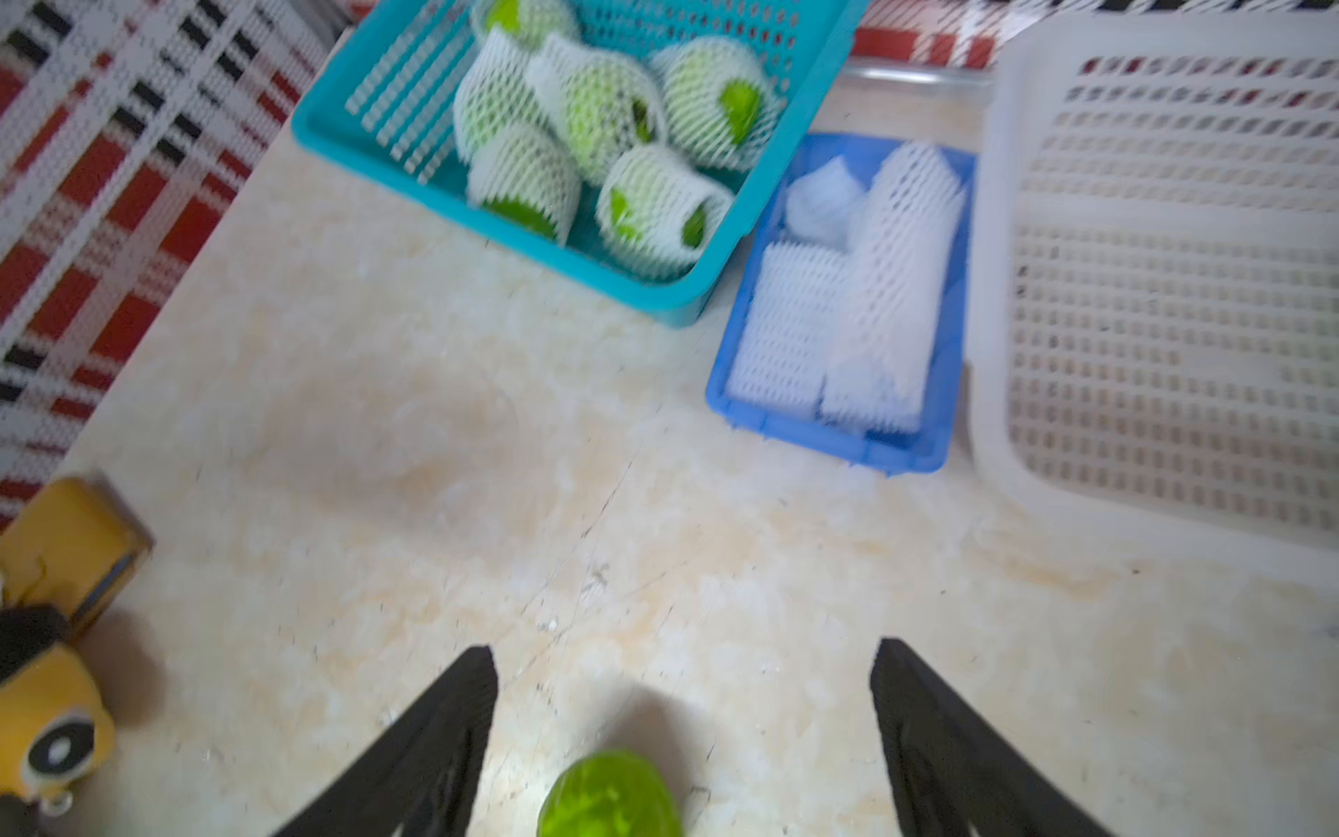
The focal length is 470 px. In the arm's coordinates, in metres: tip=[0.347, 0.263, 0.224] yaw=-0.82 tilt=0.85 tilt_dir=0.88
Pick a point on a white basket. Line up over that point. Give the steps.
White basket: pixel (1155, 306)
Spot straight below the gripper: (726, 634)
Error right in the image ≈ 0.286 m
Error up in the image ≈ 0.186 m
Image right, in the arm's axes = (cos(yaw), sin(yaw)) = (cos(-0.82), sin(-0.82)) = (0.682, -0.731)
Image up, in the arm's axes = (-sin(yaw), cos(yaw)) = (0.731, 0.682)
Move = error right × image right + error up × image up = 0.286 × (0.682, -0.731) + 0.186 × (0.731, 0.682) = (0.331, -0.082) m
Target = tip + move = (0.347, 0.263) + (0.331, -0.082) = (0.678, 0.181) m
Distance to move = √(0.331² + (-0.082)²) = 0.341 m
Lined up before the move (within 0.02 m)? 0.341 ≥ 0.02, so no
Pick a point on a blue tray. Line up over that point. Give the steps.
Blue tray: pixel (890, 451)
Spot straight below the gripper: (726, 634)
Error right in the image ≈ 0.094 m
Error up in the image ≈ 0.087 m
Image right, in the arm's axes = (cos(yaw), sin(yaw)) = (cos(-0.82), sin(-0.82)) = (0.682, -0.731)
Image up, in the arm's axes = (-sin(yaw), cos(yaw)) = (0.731, 0.682)
Move = error right × image right + error up × image up = 0.094 × (0.682, -0.731) + 0.087 × (0.731, 0.682) = (0.128, -0.009) m
Target = tip + move = (0.347, 0.263) + (0.128, -0.009) = (0.475, 0.254) m
Distance to move = √(0.128² + (-0.009)²) = 0.128 m
Lined up before the move (within 0.02 m)? 0.128 ≥ 0.02, so no
